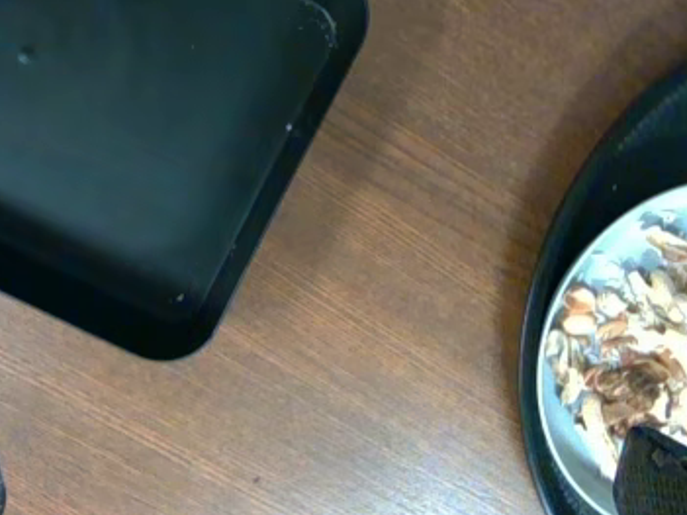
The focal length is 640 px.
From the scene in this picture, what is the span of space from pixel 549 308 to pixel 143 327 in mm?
200

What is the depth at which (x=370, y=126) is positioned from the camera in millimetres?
314

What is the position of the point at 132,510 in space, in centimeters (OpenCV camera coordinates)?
(-11.0, 13.1, 32.7)

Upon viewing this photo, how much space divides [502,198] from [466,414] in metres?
0.114

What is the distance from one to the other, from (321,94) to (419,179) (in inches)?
2.52

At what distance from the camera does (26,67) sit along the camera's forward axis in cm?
29.1

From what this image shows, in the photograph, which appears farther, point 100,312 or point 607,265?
point 607,265

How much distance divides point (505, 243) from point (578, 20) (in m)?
0.117

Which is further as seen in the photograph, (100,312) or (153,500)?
(153,500)

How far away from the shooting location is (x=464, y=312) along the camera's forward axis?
13.07 inches

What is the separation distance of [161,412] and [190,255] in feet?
0.269

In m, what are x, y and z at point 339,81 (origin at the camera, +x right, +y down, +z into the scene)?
(-0.002, -0.084, 0.302)

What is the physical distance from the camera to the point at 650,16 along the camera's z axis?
32.2 centimetres

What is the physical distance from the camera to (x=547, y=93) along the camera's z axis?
32.1 centimetres

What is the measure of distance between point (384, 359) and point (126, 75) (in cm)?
19.0

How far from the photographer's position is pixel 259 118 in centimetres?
30.6

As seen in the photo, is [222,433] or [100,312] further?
[222,433]

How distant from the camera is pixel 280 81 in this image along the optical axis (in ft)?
1.000

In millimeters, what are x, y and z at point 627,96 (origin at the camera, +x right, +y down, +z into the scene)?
(144, -82, 327)

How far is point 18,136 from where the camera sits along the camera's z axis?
0.967 ft

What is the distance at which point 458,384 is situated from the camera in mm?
337
